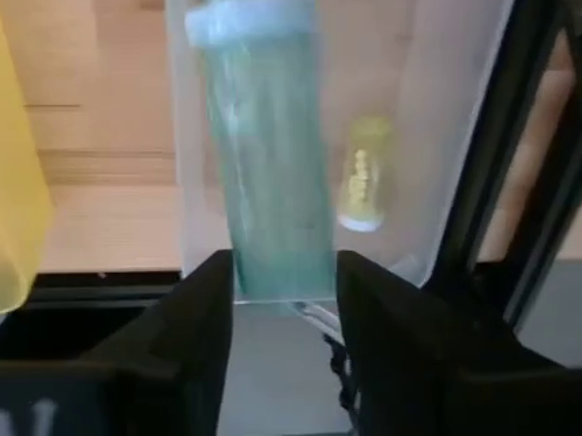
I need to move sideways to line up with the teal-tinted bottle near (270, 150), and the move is 0.6 centimeters left.
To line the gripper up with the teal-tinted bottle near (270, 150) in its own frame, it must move 3.3 centimeters up.
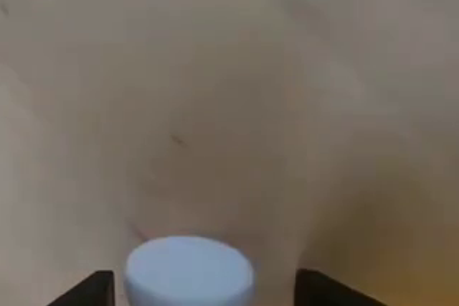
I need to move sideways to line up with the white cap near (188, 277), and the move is 0.6 centimeters left.
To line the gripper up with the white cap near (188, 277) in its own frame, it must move 0.6 centimeters up.
